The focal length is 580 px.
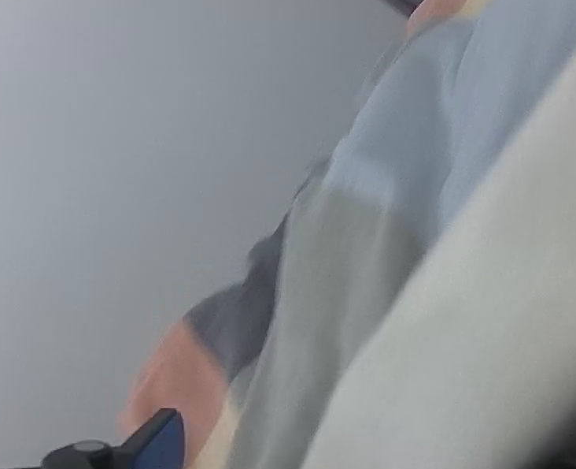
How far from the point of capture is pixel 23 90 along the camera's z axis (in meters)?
1.271

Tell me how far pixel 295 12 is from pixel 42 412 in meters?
1.182

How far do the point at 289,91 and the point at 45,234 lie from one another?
2.219ft

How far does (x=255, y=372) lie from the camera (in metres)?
0.346

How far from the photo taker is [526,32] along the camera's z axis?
0.245 meters

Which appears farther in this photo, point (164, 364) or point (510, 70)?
point (164, 364)

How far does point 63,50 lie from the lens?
4.191 feet

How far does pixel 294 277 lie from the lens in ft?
1.075

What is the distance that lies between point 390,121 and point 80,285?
1.167m

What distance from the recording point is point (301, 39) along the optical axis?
4.482 feet

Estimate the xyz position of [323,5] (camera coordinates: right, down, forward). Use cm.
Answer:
(8.6, -56.7, 136.5)

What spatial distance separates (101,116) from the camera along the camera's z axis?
130.9cm

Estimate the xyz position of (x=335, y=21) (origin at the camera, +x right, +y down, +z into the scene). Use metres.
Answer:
(0.115, -0.527, 1.375)

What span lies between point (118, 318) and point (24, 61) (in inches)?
26.39

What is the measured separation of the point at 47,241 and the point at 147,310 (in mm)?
297

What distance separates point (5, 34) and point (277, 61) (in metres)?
0.675

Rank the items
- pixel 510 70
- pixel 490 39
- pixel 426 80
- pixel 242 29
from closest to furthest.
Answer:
pixel 510 70 < pixel 490 39 < pixel 426 80 < pixel 242 29

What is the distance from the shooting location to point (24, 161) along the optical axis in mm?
1289

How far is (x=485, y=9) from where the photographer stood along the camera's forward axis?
305 mm

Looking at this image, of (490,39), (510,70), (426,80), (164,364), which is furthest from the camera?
(164,364)

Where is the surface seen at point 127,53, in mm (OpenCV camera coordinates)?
(-380, -433, 1305)

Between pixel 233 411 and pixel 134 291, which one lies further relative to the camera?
pixel 134 291

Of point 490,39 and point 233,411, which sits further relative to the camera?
point 233,411
